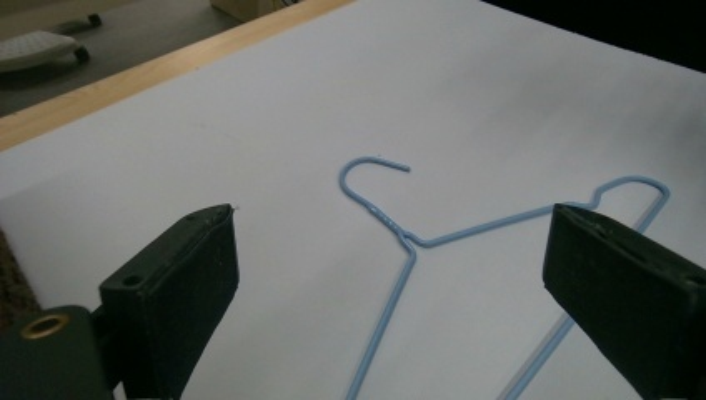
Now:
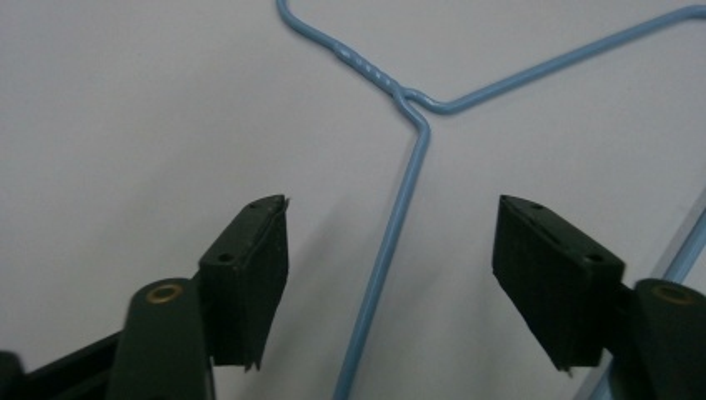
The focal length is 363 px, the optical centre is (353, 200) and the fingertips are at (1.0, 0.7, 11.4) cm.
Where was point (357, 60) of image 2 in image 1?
[380, 214]
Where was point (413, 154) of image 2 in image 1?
[405, 266]
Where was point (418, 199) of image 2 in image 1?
[406, 291]
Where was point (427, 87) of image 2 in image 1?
[418, 231]
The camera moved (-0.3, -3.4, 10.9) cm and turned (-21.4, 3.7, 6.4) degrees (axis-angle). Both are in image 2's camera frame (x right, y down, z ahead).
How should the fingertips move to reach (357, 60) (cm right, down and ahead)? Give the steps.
Same point in image 1: (380, 214)
Lens distortion: small
Corrected for the turn = (380, 214) rotated by (21.4, -3.7, -6.4) degrees = (351, 72)
Parallax in y = 72 - 60 = 12 px
Pixels from centre = 72 - 200 = -128 px
Depth = (focal length · move down - pixels from centre · move ahead) / parallax = (363 · (-3.4) - (-128) · 10.9) / 12 = (-1234.2 - (-1395.2)) / 12 = 161 / 12 = 13.4 cm
Right of the camera = (x - centre x) · depth / focal length = (357 - 353) · 13.4 / 363 = 0.1 cm
Down from the camera = (y - centre y) · depth / focal length = (60 - 200) · 13.4 / 363 = -5.2 cm
From the fingertips = (right, down, depth) - fingertips = (0.1, -5.2, 13.4) - (1.0, 0.7, 11.4) = (-0.9, -5.9, 2.0) cm
Between the fingers? no
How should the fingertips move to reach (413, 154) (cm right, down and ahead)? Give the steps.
Same point in image 1: (405, 266)
Lens distortion: small
Corrected for the turn = (405, 266) rotated by (21.4, -3.7, -6.4) degrees = (381, 124)
Parallax in x = 381 - 413 = -32 px
Pixels from centre = 381 - 353 = 28 px
Depth = (focal length · move right - pixels from centre · move ahead) / parallax = (363 · (-0.3) - 28 · 10.9) / (-32) = (-108.9 - 305.2) / (-32) = -414.1 / (-32) = 12.9 cm
Right of the camera = (x - centre x) · depth / focal length = (413 - 353) · 12.9 / 363 = 2.1 cm
Down from the camera = (y - centre y) · depth / focal length = (154 - 200) · 12.9 / 363 = -1.6 cm
From the fingertips = (right, down, depth) - fingertips = (2.1, -1.6, 12.9) - (1.0, 0.7, 11.4) = (1.1, -2.3, 1.5) cm
Between the fingers? no
